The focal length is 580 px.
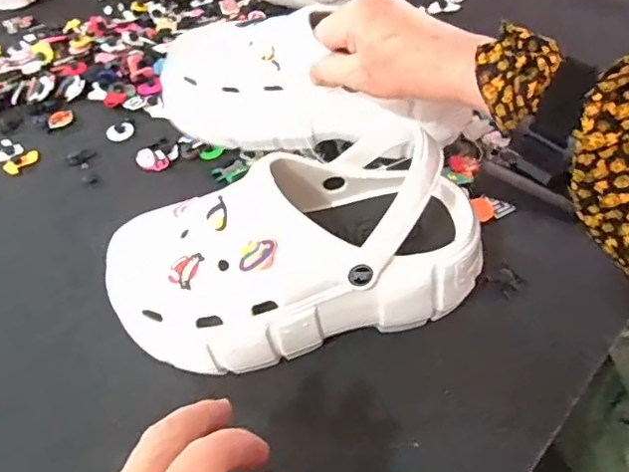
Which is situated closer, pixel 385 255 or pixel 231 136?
pixel 385 255

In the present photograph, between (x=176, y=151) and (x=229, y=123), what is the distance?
9.8cm

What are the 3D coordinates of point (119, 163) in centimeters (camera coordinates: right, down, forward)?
(-18.5, -7.0, 54.3)

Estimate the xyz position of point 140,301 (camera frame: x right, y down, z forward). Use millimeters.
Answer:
(-111, 40, 375)

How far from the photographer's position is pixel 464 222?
1.279ft

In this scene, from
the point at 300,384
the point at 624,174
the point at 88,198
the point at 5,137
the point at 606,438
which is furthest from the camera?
the point at 606,438

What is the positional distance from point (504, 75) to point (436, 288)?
0.14m

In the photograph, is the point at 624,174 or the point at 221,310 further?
the point at 221,310

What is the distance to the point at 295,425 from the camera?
39.1cm

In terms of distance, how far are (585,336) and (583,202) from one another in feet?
0.39

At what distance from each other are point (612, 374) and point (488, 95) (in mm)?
597

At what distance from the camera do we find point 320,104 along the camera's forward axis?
445mm

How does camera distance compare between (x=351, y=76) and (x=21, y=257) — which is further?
(x=21, y=257)

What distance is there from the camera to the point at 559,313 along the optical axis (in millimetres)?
416

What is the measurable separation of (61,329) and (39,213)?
125mm

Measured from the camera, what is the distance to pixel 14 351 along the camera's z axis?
17.36 inches

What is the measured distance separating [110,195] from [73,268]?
0.08 m

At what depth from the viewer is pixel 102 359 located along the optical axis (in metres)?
0.44

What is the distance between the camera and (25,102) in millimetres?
608

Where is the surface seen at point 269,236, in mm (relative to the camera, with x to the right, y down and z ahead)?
(-27, -1, 349)

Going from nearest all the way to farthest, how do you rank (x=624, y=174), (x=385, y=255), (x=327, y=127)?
(x=624, y=174), (x=385, y=255), (x=327, y=127)

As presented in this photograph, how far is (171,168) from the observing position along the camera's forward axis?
0.54 m

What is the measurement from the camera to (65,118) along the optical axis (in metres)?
0.59
